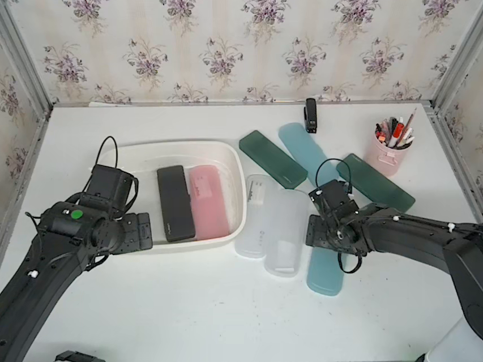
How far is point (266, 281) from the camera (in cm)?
90.1
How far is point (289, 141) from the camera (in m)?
1.150
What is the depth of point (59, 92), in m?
1.223
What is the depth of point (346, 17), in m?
1.072
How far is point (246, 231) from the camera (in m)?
0.891
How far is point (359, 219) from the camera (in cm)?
68.8
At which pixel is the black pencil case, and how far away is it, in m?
(178, 218), 0.964 m
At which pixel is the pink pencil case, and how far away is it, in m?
(209, 209), 1.004 m
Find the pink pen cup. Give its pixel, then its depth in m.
(392, 138), 1.016 m
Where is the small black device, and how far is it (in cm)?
(311, 112), 116.9 cm
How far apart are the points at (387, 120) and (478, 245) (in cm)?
55.0
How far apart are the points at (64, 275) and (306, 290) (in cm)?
54.8
